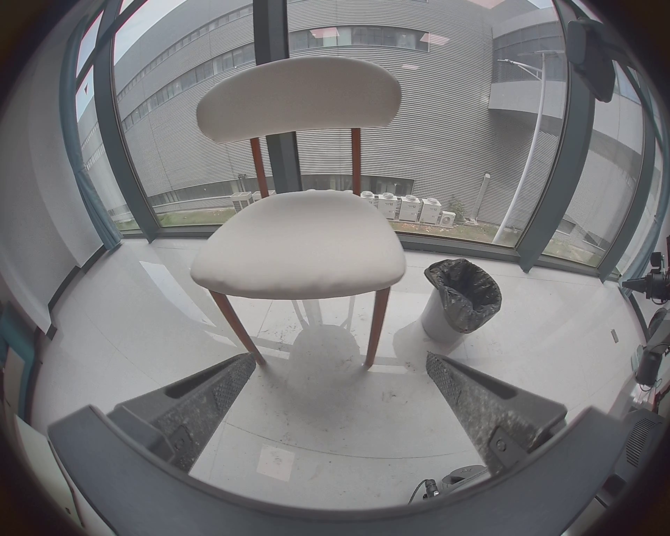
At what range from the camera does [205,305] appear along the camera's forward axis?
2.423 feet

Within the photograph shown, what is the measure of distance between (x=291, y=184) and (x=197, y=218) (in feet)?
3.009

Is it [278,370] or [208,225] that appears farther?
[208,225]

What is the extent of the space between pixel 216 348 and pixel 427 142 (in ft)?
4.127

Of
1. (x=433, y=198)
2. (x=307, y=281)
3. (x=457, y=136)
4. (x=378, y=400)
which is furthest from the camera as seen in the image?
(x=433, y=198)

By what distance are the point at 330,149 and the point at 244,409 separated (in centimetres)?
110.1

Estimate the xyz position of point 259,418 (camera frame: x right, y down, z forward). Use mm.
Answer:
(-227, 462, 435)

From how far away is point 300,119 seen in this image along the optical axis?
334mm

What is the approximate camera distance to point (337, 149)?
773 mm

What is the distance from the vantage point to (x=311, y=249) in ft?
0.980

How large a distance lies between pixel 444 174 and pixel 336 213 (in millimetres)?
730

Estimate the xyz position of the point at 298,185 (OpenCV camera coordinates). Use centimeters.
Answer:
(-18.3, -43.1, 88.0)

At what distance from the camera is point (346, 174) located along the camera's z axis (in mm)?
846

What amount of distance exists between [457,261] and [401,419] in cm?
54.7

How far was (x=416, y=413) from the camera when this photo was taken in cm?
43.6

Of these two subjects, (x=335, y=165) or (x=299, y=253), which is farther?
(x=335, y=165)

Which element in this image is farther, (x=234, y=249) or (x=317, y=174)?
(x=317, y=174)

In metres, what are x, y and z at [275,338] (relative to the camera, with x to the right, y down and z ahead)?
(-0.218, 0.263, 0.639)

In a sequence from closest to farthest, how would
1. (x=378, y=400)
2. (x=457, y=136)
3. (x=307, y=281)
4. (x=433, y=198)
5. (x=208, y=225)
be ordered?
(x=307, y=281)
(x=378, y=400)
(x=457, y=136)
(x=433, y=198)
(x=208, y=225)

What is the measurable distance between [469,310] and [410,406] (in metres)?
0.340

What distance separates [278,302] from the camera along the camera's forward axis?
0.759 metres

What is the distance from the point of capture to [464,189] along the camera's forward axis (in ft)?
2.529

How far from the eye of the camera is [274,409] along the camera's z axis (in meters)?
0.461
